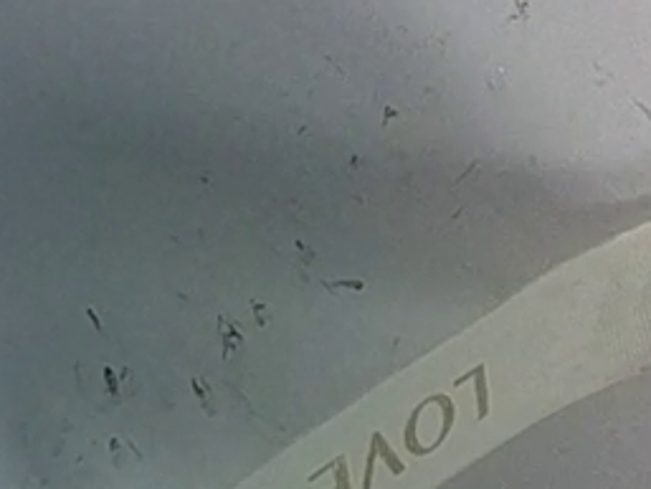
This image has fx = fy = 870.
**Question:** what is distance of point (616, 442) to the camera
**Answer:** I'd estimate 15.6 centimetres.

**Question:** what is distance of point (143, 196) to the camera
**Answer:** I'd estimate 16.1 centimetres.

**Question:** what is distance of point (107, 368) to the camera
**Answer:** I'd estimate 16.5 centimetres.

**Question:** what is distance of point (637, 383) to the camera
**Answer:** I'd estimate 15.4 centimetres.

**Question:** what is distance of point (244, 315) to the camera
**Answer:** I'd estimate 16.1 centimetres.

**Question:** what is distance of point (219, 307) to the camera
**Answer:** I'd estimate 16.2 centimetres.

